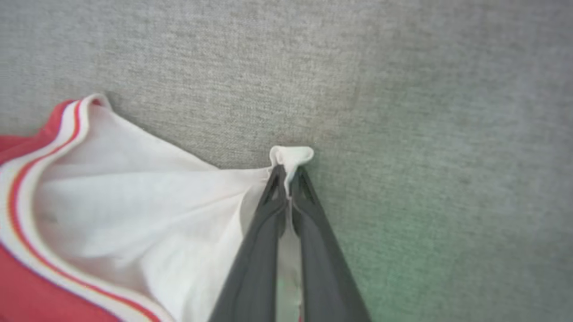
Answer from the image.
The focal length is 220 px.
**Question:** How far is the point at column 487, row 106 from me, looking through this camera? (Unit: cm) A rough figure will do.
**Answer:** 7cm.

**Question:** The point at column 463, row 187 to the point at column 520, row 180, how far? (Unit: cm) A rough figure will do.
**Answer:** 2cm.

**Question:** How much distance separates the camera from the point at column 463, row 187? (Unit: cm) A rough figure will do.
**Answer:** 8cm.

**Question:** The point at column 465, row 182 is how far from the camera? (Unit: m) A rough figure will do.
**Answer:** 0.08m.

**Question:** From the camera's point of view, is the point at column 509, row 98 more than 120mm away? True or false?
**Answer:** False.

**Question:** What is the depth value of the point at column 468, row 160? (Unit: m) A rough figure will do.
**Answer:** 0.08m.

